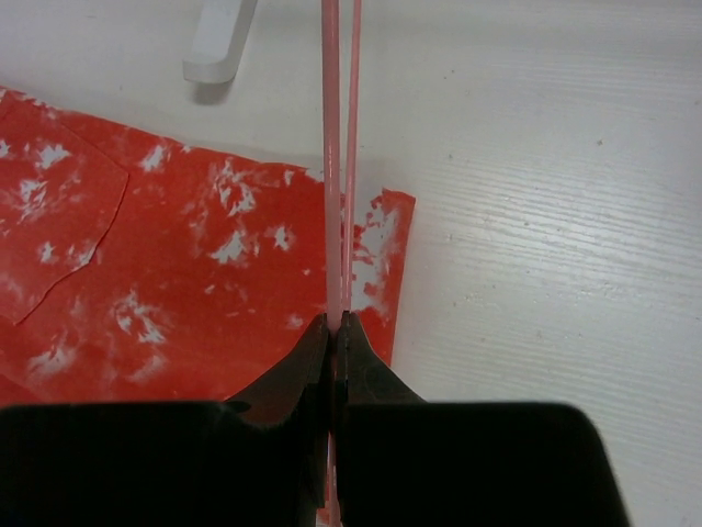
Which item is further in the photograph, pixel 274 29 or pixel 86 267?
pixel 274 29

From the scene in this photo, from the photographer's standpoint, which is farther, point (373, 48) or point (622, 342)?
point (373, 48)

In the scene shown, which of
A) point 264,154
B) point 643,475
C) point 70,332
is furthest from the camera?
point 264,154

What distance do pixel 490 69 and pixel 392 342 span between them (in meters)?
0.185

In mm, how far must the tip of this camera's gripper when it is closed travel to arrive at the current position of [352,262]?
74

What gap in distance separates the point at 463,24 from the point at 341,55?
0.085 meters

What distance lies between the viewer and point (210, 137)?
32.2 centimetres

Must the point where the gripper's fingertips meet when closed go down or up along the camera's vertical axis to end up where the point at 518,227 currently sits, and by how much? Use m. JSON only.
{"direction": "up", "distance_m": 0.042}

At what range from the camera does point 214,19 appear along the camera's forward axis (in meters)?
0.313

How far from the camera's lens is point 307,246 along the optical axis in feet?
0.727

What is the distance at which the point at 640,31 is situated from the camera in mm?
260

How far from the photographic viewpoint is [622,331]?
23.7 cm

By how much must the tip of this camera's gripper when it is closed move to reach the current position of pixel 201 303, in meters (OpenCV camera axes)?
(-0.079, 0.001, 0.092)

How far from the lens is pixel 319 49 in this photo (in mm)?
311

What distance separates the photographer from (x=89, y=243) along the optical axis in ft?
0.929

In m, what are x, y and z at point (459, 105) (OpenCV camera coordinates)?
(0.069, -0.104, 0.280)

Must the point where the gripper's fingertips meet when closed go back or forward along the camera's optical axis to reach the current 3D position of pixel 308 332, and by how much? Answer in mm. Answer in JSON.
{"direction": "back", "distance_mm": 26}

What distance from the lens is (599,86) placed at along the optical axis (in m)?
0.260

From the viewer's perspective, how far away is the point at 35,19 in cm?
38.3

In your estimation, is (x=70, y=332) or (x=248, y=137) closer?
(x=70, y=332)

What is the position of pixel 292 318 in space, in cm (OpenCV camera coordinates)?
(-3.2, 2.7, 22.7)

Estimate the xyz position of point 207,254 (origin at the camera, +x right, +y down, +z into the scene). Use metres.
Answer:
(-0.084, -0.007, 0.252)

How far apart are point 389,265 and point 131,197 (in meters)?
0.188

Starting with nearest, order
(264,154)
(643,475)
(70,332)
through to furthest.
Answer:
(643,475), (70,332), (264,154)

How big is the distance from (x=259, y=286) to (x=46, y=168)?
217mm

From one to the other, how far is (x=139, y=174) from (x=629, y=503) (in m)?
0.359

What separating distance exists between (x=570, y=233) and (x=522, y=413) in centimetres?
24.9
